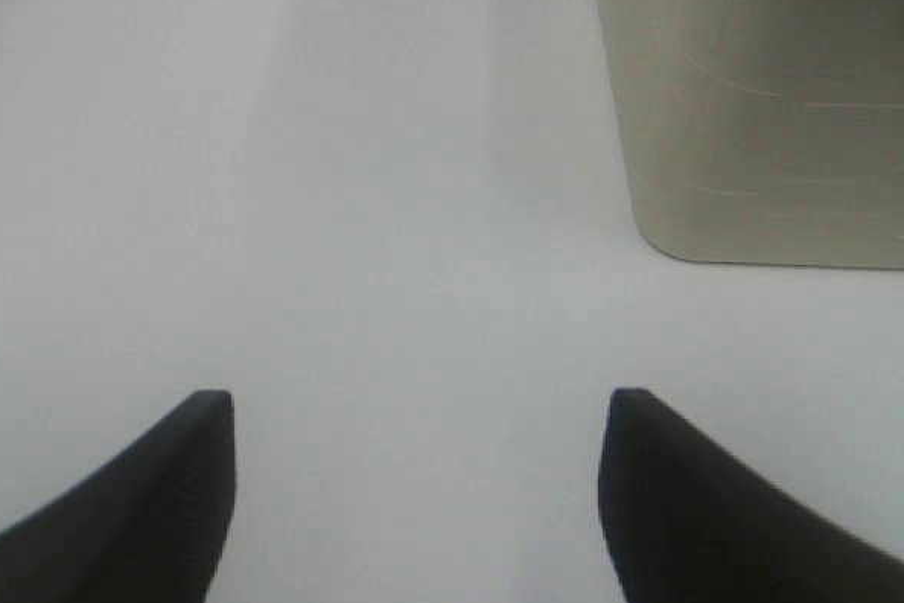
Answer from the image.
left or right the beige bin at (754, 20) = Right.
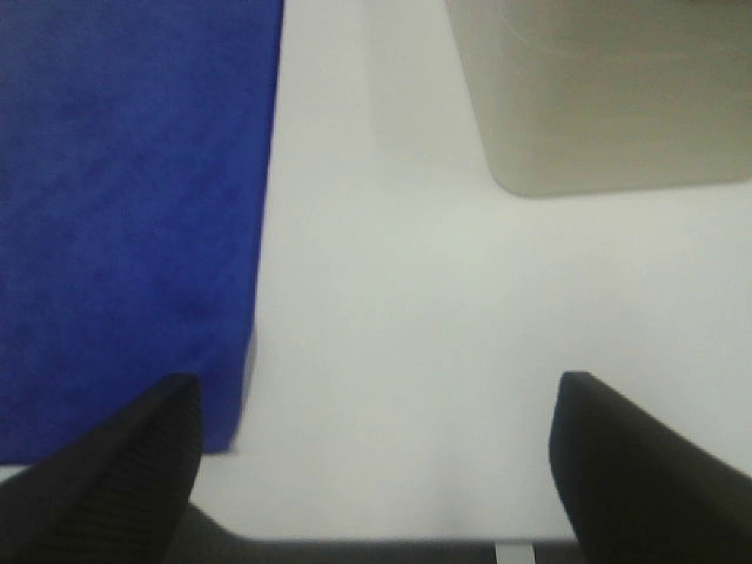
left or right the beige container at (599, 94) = Right.
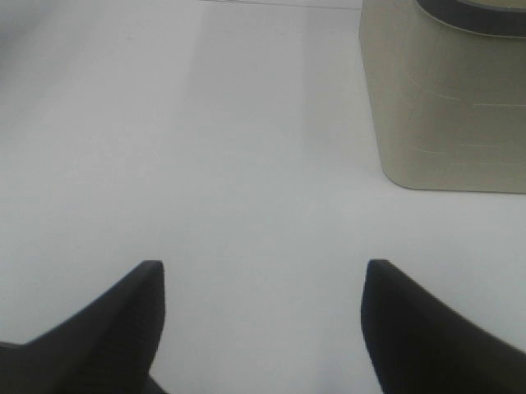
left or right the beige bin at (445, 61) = Right.
